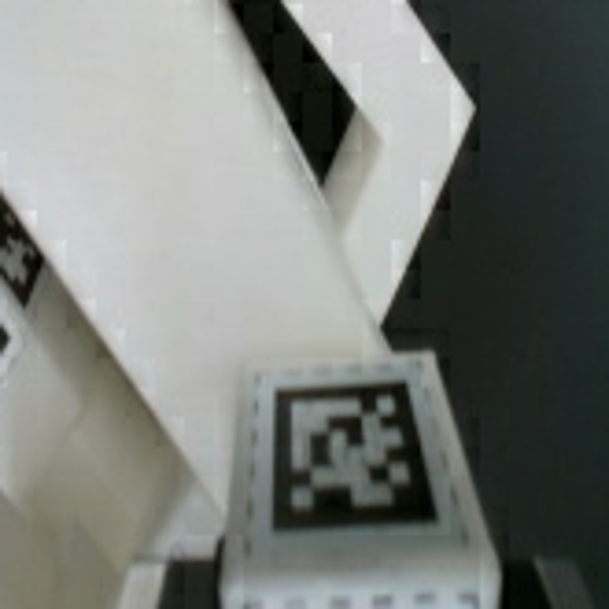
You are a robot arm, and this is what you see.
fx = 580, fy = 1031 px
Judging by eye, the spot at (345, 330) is 0.11 m from the camera.
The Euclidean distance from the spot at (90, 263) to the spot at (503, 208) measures 0.15 m.
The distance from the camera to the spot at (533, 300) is 0.21 m.
